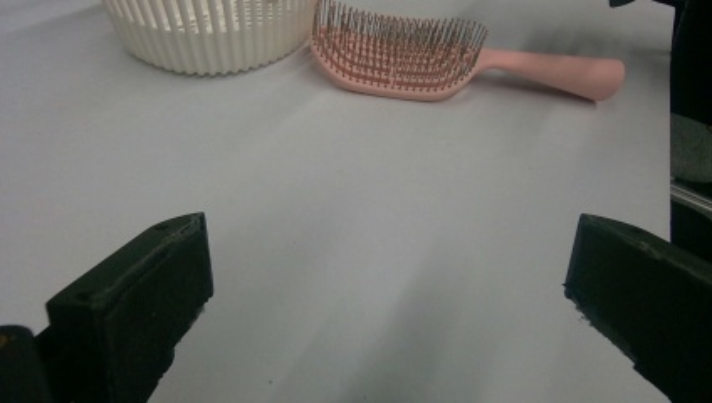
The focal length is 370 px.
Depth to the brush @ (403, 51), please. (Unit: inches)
10.7 inches

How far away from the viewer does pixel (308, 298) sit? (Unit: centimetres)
15.5 centimetres

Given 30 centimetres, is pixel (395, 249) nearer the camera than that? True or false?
true

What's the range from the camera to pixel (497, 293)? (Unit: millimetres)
167 millimetres

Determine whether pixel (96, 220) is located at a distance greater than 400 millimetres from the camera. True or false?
false

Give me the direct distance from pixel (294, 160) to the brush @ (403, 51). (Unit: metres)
0.133 metres

